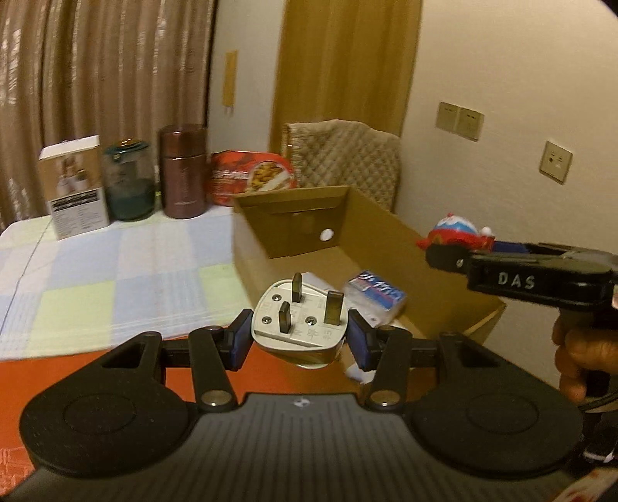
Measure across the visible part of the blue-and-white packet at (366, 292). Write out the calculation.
Real size: about 8.5 cm
Edges: (349, 280), (396, 315)
Apparent size = sqrt((396 - 349)^2 + (315 - 280)^2) = 59 px
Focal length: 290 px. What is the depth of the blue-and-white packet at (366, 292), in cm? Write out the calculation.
Distance = focal length * real size / apparent size = 290 * 8.5 / 59 = 41.8 cm
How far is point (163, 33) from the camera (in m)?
0.97
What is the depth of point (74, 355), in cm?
27.1
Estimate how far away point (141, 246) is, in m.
0.49
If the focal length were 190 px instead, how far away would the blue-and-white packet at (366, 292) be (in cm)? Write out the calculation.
Distance = focal length * real size / apparent size = 190 * 8.5 / 59 = 27.4 cm
